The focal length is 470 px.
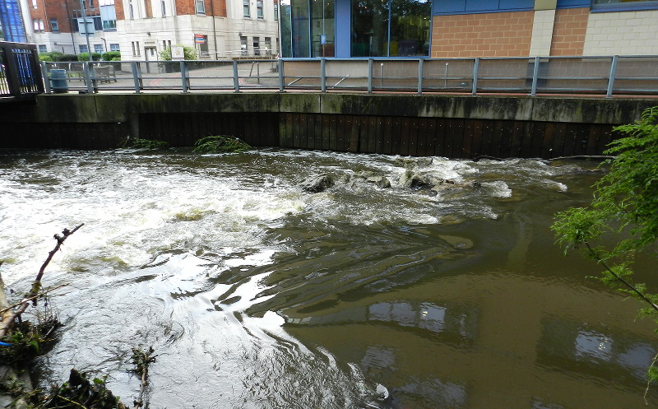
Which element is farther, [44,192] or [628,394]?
[44,192]

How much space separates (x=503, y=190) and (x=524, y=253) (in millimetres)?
3375

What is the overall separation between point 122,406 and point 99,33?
64.3 metres

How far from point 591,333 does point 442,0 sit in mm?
13608

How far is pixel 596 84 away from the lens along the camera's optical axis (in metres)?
12.0

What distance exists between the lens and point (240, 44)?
45.2m

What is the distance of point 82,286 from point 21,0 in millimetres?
70537

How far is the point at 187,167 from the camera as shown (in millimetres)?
12891

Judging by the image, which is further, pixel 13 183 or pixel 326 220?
pixel 13 183

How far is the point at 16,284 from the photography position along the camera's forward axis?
20.0 ft

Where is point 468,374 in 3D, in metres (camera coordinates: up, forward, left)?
(-1.51, 4.21, -1.24)

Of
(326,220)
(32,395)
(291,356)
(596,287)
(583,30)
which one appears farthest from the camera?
(583,30)

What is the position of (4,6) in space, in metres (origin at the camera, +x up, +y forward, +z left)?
(23.01, 55.31, 37.82)

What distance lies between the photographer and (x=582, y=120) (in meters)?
12.0

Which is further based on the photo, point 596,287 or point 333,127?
point 333,127

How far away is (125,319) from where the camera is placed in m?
5.23

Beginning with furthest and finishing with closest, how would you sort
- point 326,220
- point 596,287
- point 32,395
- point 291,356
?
point 326,220 > point 596,287 > point 291,356 > point 32,395

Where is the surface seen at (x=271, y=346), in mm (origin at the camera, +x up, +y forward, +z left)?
(-1401, 4672, 571)

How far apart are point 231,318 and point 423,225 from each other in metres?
3.89

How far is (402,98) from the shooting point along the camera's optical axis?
13.4 meters

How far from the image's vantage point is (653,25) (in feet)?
44.3

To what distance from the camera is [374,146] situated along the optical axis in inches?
562

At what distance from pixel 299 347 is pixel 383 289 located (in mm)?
1498
